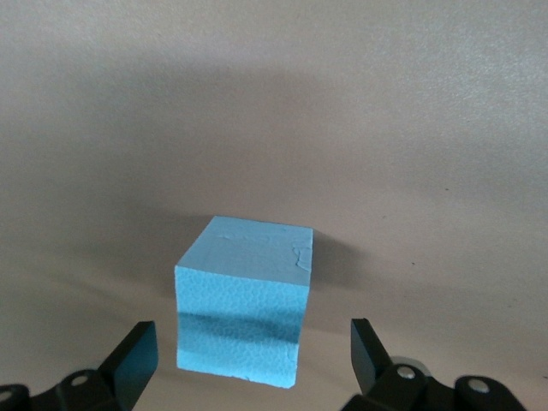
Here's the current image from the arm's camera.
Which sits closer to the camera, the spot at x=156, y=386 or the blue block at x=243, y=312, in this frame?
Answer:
the blue block at x=243, y=312
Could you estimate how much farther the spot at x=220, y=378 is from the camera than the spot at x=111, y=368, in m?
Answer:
0.139 metres
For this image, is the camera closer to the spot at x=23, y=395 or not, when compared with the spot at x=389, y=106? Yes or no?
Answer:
yes
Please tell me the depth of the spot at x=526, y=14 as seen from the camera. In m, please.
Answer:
0.146 metres
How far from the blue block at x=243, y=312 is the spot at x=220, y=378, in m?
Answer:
0.140 metres
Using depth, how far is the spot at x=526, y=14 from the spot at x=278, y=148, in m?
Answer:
0.127 metres
